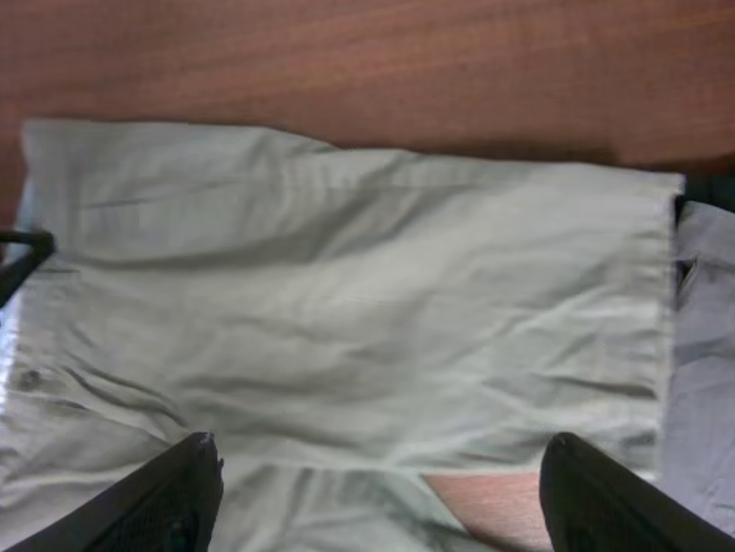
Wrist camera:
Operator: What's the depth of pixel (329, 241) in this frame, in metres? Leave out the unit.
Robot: 0.437
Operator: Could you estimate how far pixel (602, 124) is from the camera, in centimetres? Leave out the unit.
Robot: 42.9
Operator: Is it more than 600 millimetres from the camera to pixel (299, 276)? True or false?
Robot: false
